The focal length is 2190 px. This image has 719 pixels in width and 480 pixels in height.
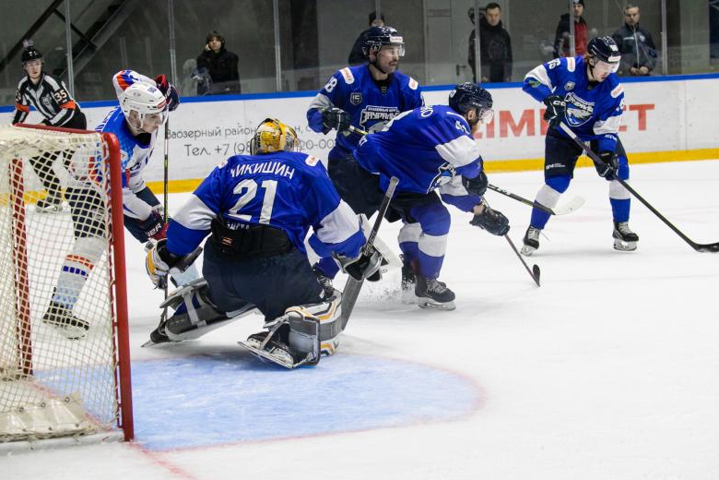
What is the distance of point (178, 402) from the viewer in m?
5.88

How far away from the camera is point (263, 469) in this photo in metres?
4.77

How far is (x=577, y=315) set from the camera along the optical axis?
26.8 ft

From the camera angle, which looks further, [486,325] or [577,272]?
[577,272]

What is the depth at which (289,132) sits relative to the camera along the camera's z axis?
6.84 m

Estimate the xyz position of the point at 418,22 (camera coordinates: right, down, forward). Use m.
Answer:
(0.57, -2.07, 20.94)

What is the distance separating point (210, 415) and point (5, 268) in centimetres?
81

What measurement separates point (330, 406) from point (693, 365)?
133cm

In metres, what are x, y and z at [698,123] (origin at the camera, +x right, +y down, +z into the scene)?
(3.08, -1.06, 19.95)

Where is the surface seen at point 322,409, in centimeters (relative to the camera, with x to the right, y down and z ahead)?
(-10, 44, 569)

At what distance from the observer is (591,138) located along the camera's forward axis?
11.6 metres

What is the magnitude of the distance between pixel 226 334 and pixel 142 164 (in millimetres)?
848

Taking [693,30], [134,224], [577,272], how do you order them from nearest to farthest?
[134,224] → [577,272] → [693,30]

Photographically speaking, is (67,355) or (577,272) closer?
(67,355)

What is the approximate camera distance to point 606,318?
316 inches

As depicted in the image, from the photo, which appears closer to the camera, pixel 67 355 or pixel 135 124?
pixel 67 355

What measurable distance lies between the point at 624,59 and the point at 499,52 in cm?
133

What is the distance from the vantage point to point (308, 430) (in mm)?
5323

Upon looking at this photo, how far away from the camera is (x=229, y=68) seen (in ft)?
61.1

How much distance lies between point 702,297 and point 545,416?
10.8ft

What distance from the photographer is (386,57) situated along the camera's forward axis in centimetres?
961

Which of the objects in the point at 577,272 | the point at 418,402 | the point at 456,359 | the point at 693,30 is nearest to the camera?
the point at 418,402

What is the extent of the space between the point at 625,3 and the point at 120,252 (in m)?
16.6
